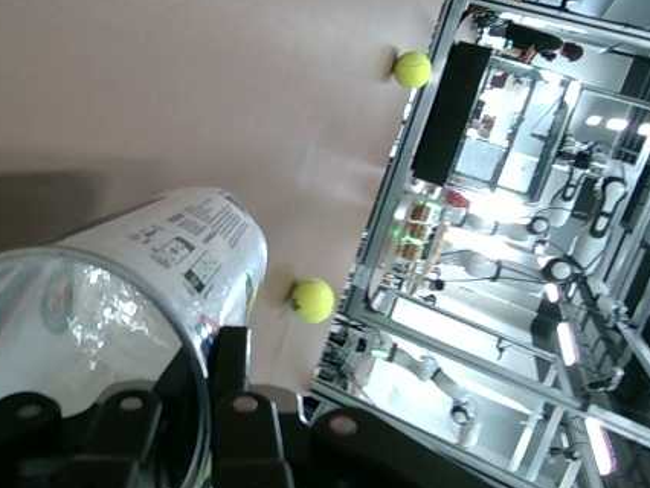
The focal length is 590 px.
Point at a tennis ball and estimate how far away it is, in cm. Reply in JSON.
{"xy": [312, 296], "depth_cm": 90.0}
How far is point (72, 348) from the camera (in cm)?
21.3
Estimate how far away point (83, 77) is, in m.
0.286
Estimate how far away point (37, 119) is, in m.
0.266
